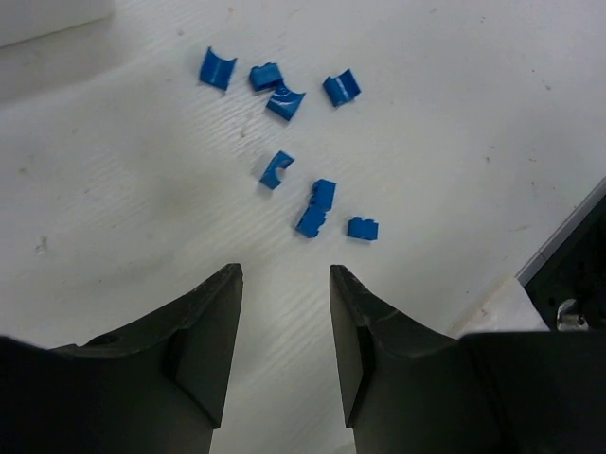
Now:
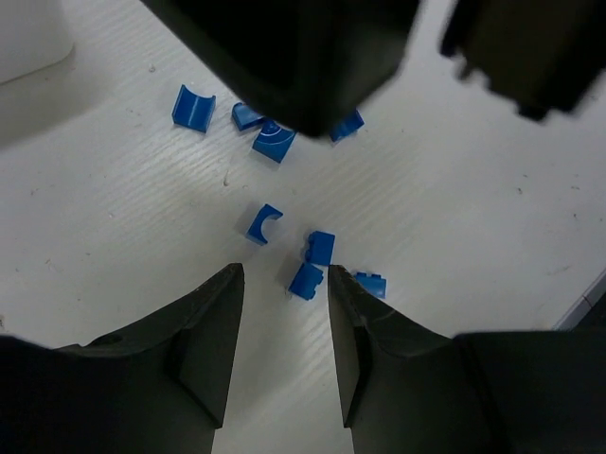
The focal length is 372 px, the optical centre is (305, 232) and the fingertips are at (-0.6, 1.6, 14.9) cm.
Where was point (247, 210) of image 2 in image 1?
[261, 159]
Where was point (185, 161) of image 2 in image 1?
[207, 114]
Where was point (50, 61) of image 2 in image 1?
[92, 18]
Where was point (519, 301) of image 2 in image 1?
[487, 252]
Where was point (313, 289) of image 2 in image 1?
[317, 229]
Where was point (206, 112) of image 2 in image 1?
[228, 72]
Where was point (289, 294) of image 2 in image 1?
[295, 233]
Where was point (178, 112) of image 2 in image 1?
[203, 71]
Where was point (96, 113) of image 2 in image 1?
[130, 68]
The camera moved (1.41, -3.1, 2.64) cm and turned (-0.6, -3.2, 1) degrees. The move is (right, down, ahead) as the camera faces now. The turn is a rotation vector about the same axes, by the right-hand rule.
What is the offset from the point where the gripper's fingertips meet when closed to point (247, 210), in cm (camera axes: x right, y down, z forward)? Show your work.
Same point in image 1: (261, 159)
Lens distortion: small
Corrected for the turn = (261, 159) rotated by (0.6, 3.2, -1) degrees = (281, 156)
Disparity in y = 156 − 210 = -54 px
Pixels from centre = 156 − 232 = -76 px
Depth = (focal length × move down − pixels from centre × move ahead) ÷ disparity = (372 × (-3.1) − (-76) × 2.64) ÷ (-54) = (-1153.2 − (-200.64)) ÷ (-54) = -952.56 ÷ (-54) = 17.6 cm
Right of the camera = (x − centre x) × depth ÷ focal length = (247 − 305) × 17.6 ÷ 372 = -2.7 cm
Down from the camera = (y − centre y) × depth ÷ focal length = (210 − 232) × 17.6 ÷ 372 = -1.0 cm
From the fingertips = (right, down, depth) − fingertips = (-2.7, -1.0, 17.6) − (-0.6, 1.6, 14.9) = (-2.1, -2.6, 2.7) cm
Between the fingers? no
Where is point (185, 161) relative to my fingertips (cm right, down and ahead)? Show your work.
Same point in image 1: (207, 114)
Lens distortion: small
Corrected for the turn = (207, 114) rotated by (0.6, 3.2, -1) degrees = (227, 113)
Disparity in y = 113 − 161 = -48 px
Pixels from centre = 113 − 232 = -119 px
Depth = (focal length × move down − pixels from centre × move ahead) ÷ disparity = (372 × (-3.1) − (-119) × 2.64) ÷ (-48) = (-1153.2 − (-314.16)) ÷ (-48) = -839.04 ÷ (-48) = 17.5 cm
Right of the camera = (x − centre x) × depth ÷ focal length = (185 − 305) × 17.5 ÷ 372 = -5.6 cm
Down from the camera = (y − centre y) × depth ÷ focal length = (161 − 232) × 17.5 ÷ 372 = -3.3 cm
From the fingertips = (right, down, depth) − fingertips = (-5.6, -3.3, 17.5) − (-0.6, 1.6, 14.9) = (-5.0, -4.9, 2.6) cm
Between the fingers? no
